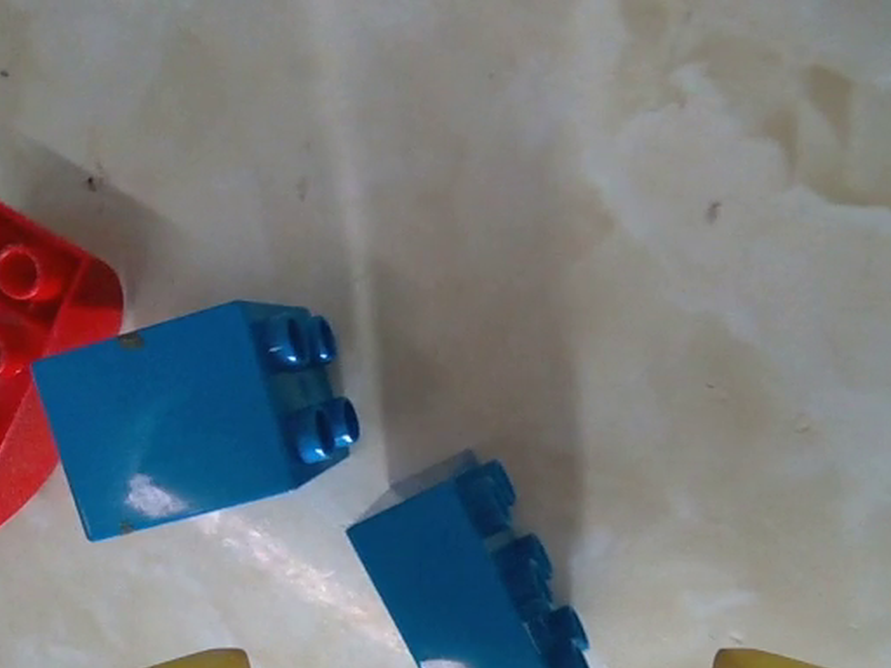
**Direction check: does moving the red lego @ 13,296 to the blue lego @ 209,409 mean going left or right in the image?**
Right

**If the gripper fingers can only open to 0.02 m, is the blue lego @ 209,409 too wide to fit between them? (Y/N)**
Y

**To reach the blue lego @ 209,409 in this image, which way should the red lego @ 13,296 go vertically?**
Down

